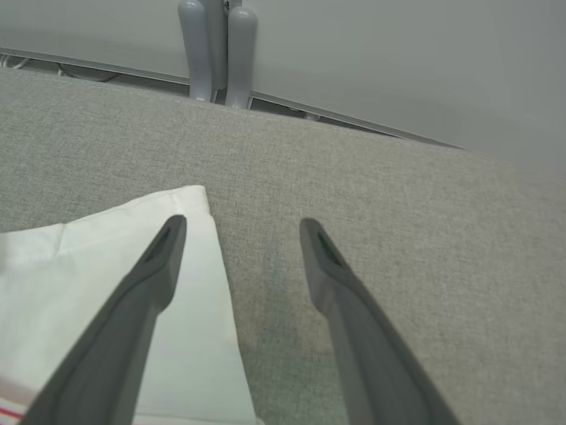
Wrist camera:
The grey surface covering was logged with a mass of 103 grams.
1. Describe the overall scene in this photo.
Two dark grey gripper fingers reach in from the bottom over a flat surface with a grey, woven-looking texture. Pale material lies at the lower left, and a plain light grey panel runs along the far side. Some rounded grey parts stand in front of that panel.
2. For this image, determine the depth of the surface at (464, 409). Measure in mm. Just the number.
150
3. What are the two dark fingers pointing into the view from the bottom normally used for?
Gripping and picking things up
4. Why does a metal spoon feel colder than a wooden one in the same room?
Metal conducts heat away from your hand faster than wood does.
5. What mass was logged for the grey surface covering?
103 grams
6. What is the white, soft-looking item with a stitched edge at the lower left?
A piece of cloth
